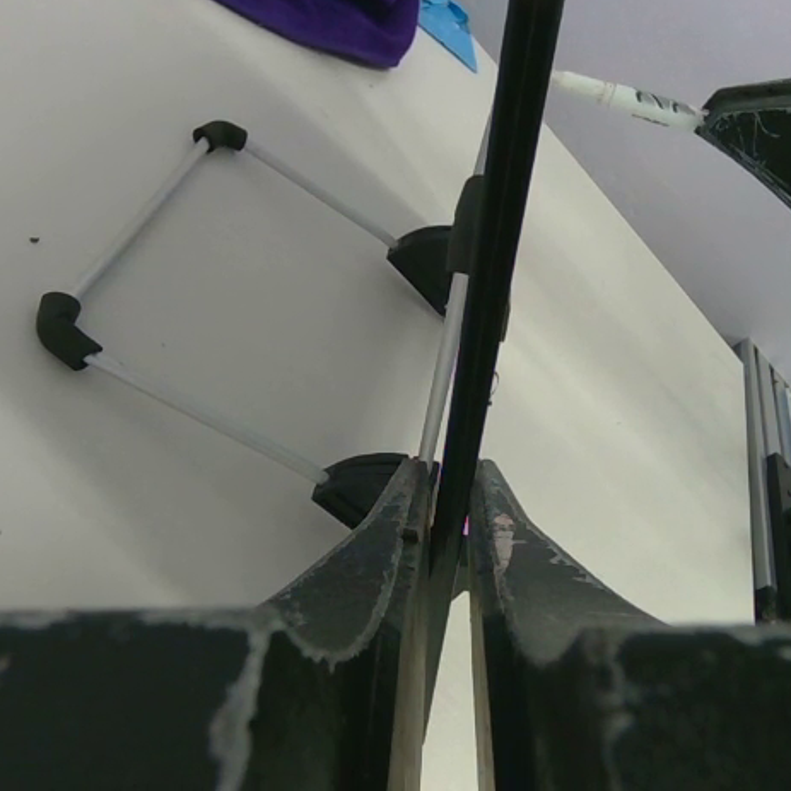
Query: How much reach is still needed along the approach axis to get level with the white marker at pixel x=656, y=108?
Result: About 18.4 cm, forward only.
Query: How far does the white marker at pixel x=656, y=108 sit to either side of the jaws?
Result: Just about 8.0 cm right.
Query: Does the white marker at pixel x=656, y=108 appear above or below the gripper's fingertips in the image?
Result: In the image, the white marker at pixel x=656, y=108 is above the gripper's fingertips.
